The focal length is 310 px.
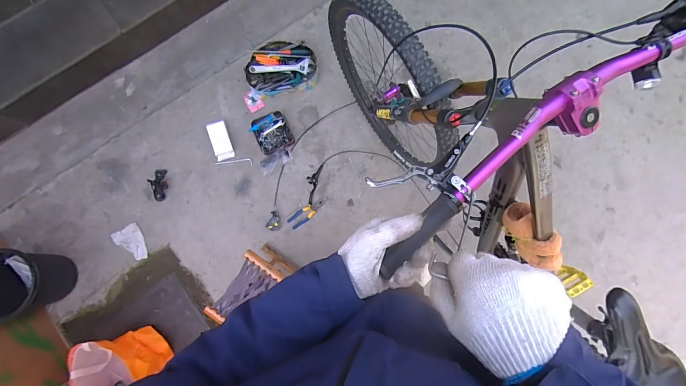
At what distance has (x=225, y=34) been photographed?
1414 millimetres

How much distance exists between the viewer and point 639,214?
1422 mm

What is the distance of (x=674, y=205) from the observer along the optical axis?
4.747ft

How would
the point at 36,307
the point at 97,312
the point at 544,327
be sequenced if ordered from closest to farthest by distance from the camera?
the point at 544,327
the point at 36,307
the point at 97,312

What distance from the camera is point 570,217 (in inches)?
54.61

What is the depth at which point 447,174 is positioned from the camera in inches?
15.73

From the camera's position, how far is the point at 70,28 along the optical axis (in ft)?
4.258

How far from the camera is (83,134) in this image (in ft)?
4.365

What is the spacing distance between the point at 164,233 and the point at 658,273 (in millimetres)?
2118

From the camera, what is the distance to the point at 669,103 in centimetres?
144.9

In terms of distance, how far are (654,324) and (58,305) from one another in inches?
100.13

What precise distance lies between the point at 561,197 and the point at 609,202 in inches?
8.53

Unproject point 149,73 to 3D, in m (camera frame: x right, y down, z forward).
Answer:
(-0.837, -0.517, 1.364)

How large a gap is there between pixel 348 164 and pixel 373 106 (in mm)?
369

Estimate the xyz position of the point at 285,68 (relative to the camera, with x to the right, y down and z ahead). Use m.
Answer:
(-0.250, -0.538, 1.360)

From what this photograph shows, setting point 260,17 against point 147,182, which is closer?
point 147,182

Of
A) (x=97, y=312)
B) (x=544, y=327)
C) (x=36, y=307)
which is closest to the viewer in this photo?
(x=544, y=327)

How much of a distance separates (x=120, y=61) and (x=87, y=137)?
35.4 centimetres

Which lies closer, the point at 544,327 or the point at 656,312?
the point at 544,327

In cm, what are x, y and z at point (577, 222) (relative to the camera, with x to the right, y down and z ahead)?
(103.0, 12.8, 138.1)

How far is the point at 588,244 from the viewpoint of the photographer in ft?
4.531

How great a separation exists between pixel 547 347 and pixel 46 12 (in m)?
1.852
